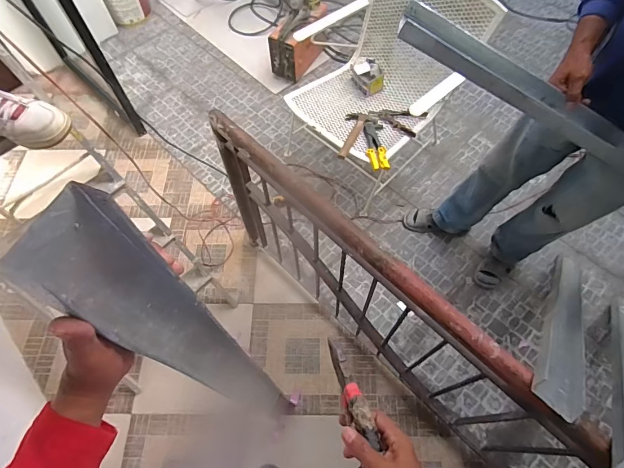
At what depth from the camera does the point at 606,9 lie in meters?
0.757

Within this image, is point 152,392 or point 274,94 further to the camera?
point 274,94

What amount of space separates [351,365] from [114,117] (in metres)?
1.967

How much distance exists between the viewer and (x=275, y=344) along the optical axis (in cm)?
158.1

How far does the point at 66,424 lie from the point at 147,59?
268.4 centimetres

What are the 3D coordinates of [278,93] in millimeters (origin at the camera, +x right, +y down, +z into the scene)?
(-194, -823, 2255)

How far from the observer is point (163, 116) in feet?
7.370

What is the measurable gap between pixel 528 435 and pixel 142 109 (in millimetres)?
2452

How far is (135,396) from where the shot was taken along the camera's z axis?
1.501 metres

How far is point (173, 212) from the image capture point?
1.868 metres

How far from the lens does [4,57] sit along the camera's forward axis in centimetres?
83.2

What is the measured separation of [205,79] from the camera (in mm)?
2387

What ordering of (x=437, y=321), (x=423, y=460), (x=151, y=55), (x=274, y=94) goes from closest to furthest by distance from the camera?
(x=437, y=321)
(x=423, y=460)
(x=274, y=94)
(x=151, y=55)

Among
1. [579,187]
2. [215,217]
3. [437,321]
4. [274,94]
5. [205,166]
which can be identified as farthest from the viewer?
[274,94]

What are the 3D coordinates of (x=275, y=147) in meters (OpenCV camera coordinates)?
(-0.197, -0.468, 2.077)

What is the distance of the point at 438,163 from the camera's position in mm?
2039

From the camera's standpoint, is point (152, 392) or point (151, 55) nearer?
point (152, 392)

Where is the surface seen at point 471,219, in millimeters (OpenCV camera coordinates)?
(666, -62, 1616)

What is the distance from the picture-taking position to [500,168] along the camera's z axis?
1288mm

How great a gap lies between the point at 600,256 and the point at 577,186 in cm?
90.9

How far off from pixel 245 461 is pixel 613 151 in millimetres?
1463

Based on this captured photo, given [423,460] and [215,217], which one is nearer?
[423,460]

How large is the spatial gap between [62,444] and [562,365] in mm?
899
